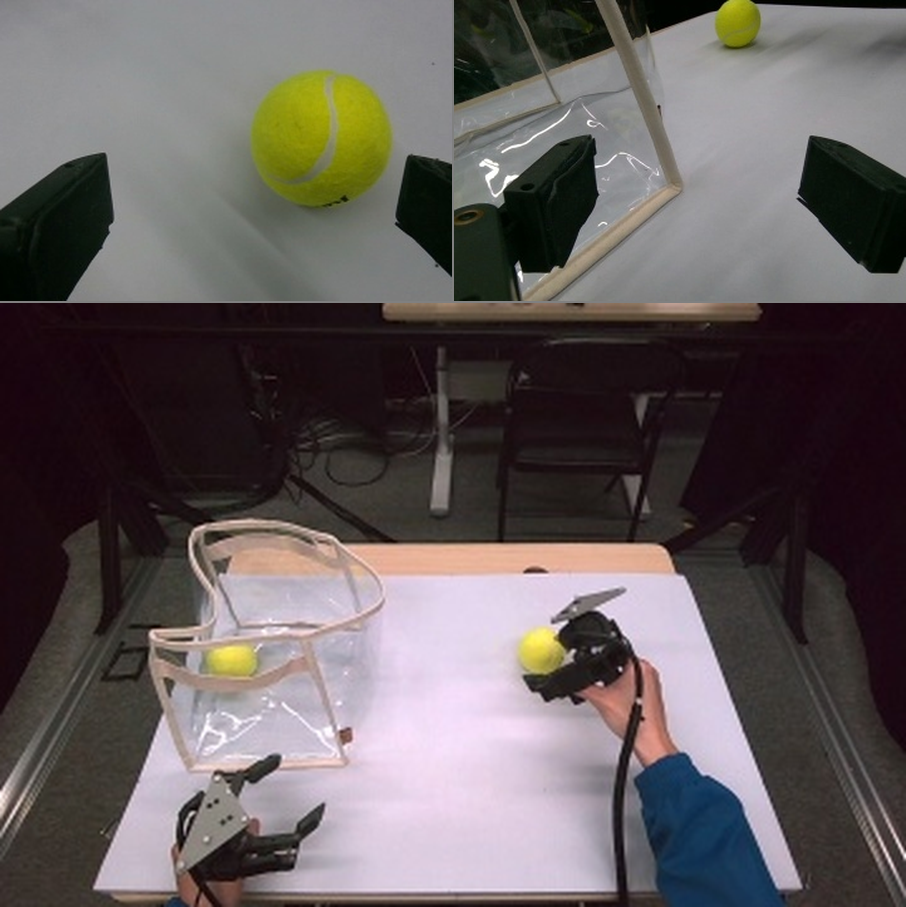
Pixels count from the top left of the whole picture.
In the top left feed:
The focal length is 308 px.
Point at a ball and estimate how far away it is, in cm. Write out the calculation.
Pixel: (321, 139)
Edge pixels: (251, 138), (390, 138)
Size in the image = 390 - 251 = 139 px
True size ≈ 6.1 cm
Distance = focal length * true size / size in the image = 308 * 6.1 / 139 = 13.5 cm
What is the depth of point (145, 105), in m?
0.201
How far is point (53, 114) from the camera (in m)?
0.199
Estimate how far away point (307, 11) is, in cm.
23.2
